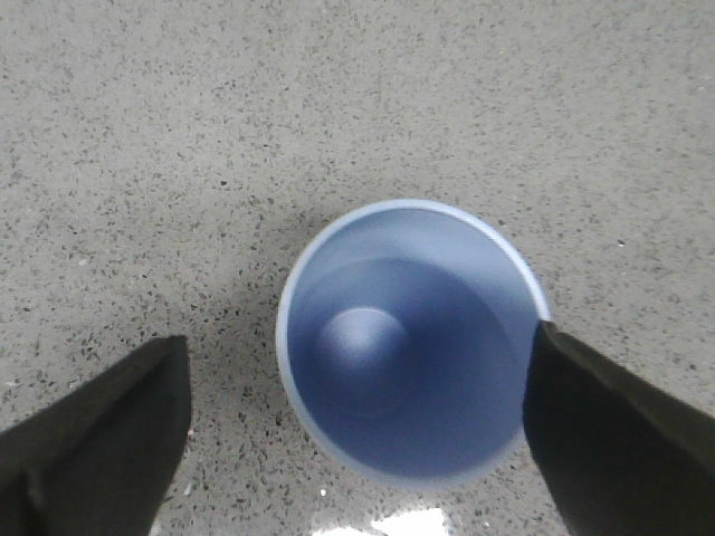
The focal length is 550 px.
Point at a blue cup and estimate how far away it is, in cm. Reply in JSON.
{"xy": [410, 312], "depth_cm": 24.4}
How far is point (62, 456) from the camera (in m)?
0.067
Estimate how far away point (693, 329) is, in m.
0.279
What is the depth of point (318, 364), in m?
0.249
